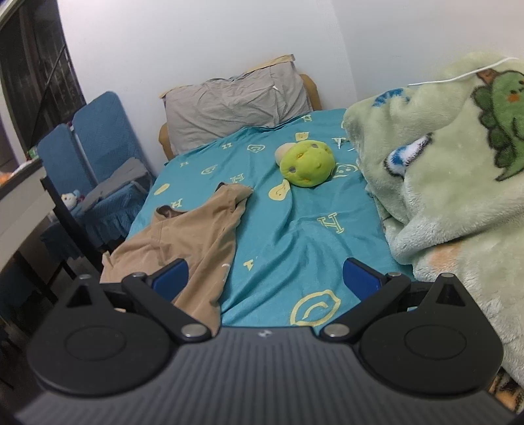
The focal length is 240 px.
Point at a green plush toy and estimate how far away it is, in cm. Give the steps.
Location: (306, 163)
Edge pixels: (279, 168), (334, 158)
Apparent size = √((334 - 279)² + (168 - 158)²) = 56 px
Physical size ≈ 13.7 cm
Distance = focal length · physical size / apparent size = 240 · 13.7 / 56 = 58.7 cm
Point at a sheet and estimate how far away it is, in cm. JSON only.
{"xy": [295, 235], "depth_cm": 41.3}
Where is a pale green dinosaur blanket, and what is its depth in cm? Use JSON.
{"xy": [452, 183], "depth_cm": 17.9}
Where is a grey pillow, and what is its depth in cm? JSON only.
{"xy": [236, 108], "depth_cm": 102.0}
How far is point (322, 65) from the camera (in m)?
1.142
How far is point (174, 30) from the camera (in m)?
1.015
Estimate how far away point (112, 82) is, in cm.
113.1
